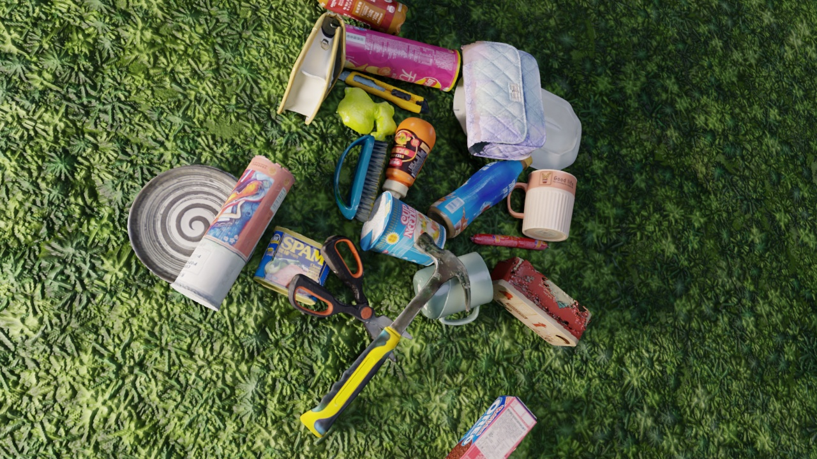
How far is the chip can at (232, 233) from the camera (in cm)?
81.2
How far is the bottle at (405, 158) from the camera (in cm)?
95.6
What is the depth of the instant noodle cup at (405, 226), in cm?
91.4
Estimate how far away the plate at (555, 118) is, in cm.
106.7
